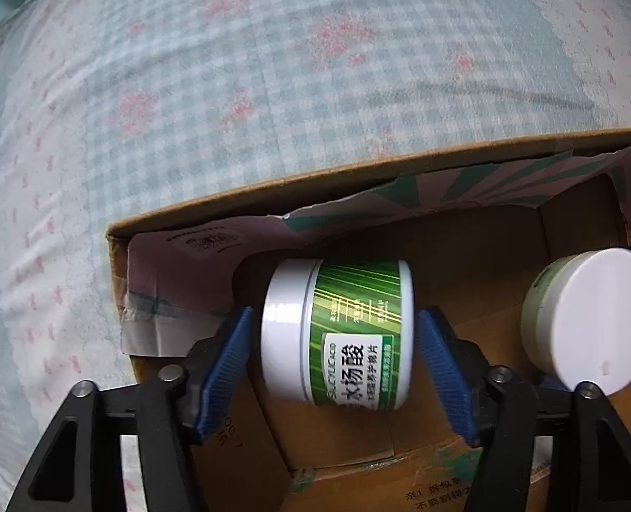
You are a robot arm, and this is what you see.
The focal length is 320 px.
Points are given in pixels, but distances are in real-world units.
line length the spot at [319, 188] to the spot at [60, 236] = 24.6 cm
camera depth of the spot at [508, 304] = 18.0 cm
closest to lens, the spot at [319, 188] or the spot at [358, 61] = The spot at [319, 188]
the spot at [60, 236] depth beyond the spot at [142, 238] = 10.5 cm
the spot at [483, 183] depth from viewpoint = 12.3 cm
distance from camera to the spot at [457, 492] = 12.3 cm
point-to-point distance the spot at [358, 61]–the spot at [508, 304] = 19.2 cm
